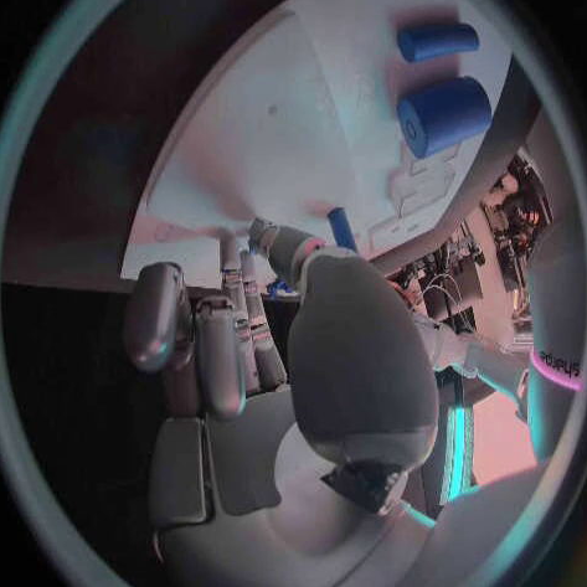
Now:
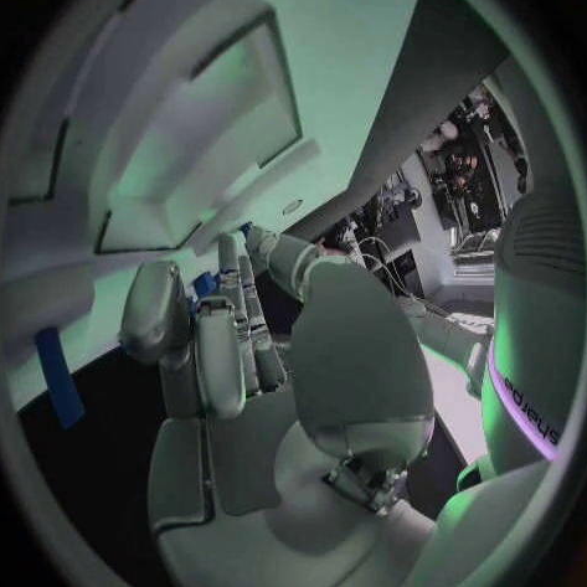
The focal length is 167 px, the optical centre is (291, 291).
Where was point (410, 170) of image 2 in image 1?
[474, 224]
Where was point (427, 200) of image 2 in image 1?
[491, 258]
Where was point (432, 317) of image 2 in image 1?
[486, 347]
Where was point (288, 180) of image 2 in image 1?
[421, 211]
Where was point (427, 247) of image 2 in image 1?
[489, 308]
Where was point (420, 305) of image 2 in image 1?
[479, 340]
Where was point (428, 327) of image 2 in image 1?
[483, 357]
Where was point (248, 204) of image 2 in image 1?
[406, 217]
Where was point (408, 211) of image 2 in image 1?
[472, 267]
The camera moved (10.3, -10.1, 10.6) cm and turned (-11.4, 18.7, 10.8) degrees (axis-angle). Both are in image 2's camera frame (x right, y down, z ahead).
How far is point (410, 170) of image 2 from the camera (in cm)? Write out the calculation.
Same point in image 1: (474, 224)
Lens distortion: too large to triangulate
Estimated depth ≈ 210.3 cm
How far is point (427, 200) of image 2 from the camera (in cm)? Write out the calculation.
Same point in image 1: (491, 258)
Lens distortion: too large to triangulate
Estimated depth ≈ 214.4 cm
